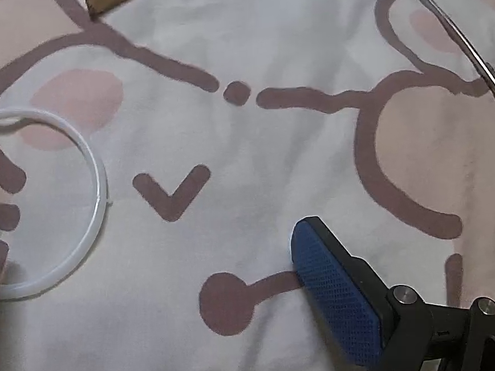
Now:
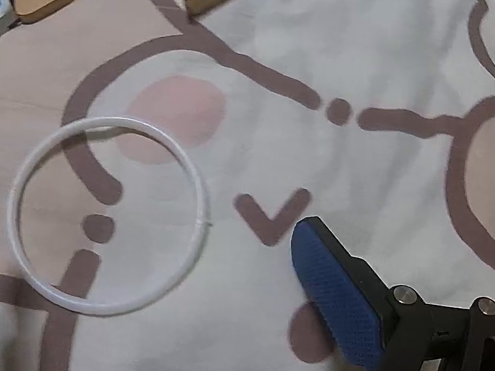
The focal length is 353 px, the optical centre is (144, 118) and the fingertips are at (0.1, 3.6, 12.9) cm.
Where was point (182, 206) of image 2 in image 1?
[82, 188]
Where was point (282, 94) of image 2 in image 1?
[180, 80]
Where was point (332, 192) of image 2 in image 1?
[234, 167]
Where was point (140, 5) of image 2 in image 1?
[47, 7]
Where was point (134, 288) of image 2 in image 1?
[38, 270]
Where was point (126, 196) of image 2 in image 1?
[29, 183]
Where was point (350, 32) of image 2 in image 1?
[251, 21]
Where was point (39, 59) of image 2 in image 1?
out of view
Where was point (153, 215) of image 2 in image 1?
[55, 199]
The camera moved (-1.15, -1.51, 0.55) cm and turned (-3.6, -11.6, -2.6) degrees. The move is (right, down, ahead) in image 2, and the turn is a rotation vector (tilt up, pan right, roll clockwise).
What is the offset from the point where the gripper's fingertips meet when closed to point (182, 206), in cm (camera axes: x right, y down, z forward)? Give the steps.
Match in image 1: (82, 188)
Lens distortion: small
With the camera's turn undone = (82, 188) rotated by (3.6, 11.6, 2.6) degrees = (152, 163)
Parallax in y = 163 - 206 = -43 px
Pixels from centre = 163 - 118 = 45 px
Depth = (focal length * move down - pixels from centre * move ahead) / parallax = (353 * (-1.51) - 45 * 0.55) / (-43) = (-533.03 - 24.75) / (-43) = -557.78 / (-43) = 13.0 cm
Right of the camera = (x - centre x) * depth / focal length = (182 - 144) * 13.0 / 353 = 1.4 cm
Down from the camera = (y - centre y) * depth / focal length = (206 - 118) * 13.0 / 353 = 3.2 cm
Offset = (right, down, depth) - fingertips = (1.4, 3.2, 13.0) - (0.1, 3.6, 12.9) = (1.3, -0.4, 0.1) cm
If I closed now, would that point be between the fingertips? yes
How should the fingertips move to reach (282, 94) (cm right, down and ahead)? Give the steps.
Match in image 1: (180, 80)
Lens distortion: small
With the camera's turn undone = (180, 80) rotated by (3.6, 11.6, 2.6) degrees = (258, 59)
Parallax in y = 59 - 94 = -35 px
Pixels from centre = 59 - 118 = -59 px
Depth = (focal length * move down - pixels from centre * move ahead) / parallax = (353 * (-1.51) - (-59) * 0.55) / (-35) = (-533.03 - (-32.45)) / (-35) = -500.58 / (-35) = 14.3 cm
Right of the camera ≈ 5.9 cm
Down from the camera ≈ -1.0 cm
Offset = (right, down, depth) - fingertips = (5.9, -1.0, 14.3) - (0.1, 3.6, 12.9) = (5.8, -4.6, 1.4) cm
If I closed now, would that point be between the fingertips? no
